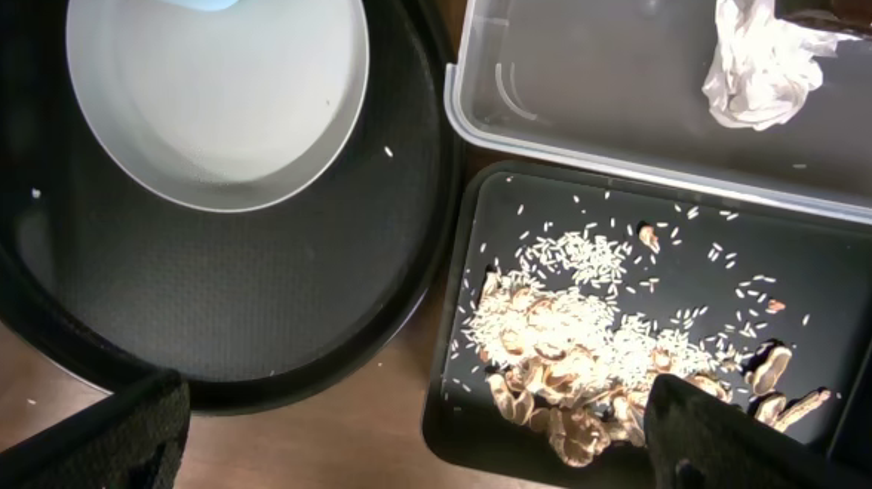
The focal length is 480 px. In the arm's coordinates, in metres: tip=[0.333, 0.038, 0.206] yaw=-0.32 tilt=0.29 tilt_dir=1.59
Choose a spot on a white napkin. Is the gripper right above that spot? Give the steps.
White napkin: at (765, 73)
Going straight down, the gripper lands at: (448, 225)
Offset right in the image ~ 0.152 m
Offset up in the image ~ 0.084 m
Image right, in the arm's axes = (cos(yaw), sin(yaw)) = (cos(-0.32), sin(-0.32)) = (0.949, -0.315)
Image up, in the arm's axes = (-sin(yaw), cos(yaw)) = (0.315, 0.949)
Move = offset right * image right + offset up * image up = 0.152 * (0.949, -0.315) + 0.084 * (0.315, 0.949) = (0.171, 0.032) m
Goal = tip + move = (0.333, 0.038) + (0.171, 0.032) = (0.504, 0.070) m
Length of the move = sqrt(0.171**2 + 0.032**2) = 0.174 m
Lined up (within 0.02 m)? 0.174 >= 0.02, so no
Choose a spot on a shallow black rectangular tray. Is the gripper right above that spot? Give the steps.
Shallow black rectangular tray: at (825, 257)
Going straight down, the gripper lands at: (448, 225)
Offset right in the image ~ 0.224 m
Offset up in the image ~ -0.014 m
Image right, in the arm's axes = (cos(yaw), sin(yaw)) = (cos(-0.32), sin(-0.32)) = (0.949, -0.315)
Image up, in the arm's axes = (-sin(yaw), cos(yaw)) = (0.315, 0.949)
Move = offset right * image right + offset up * image up = 0.224 * (0.949, -0.315) + (-0.014) * (0.315, 0.949) = (0.208, -0.084) m
Goal = tip + move = (0.333, 0.038) + (0.208, -0.084) = (0.541, -0.046) m
Length of the move = sqrt(0.208**2 + (-0.084)**2) = 0.224 m
Lined up (within 0.02 m)? 0.224 >= 0.02, so no
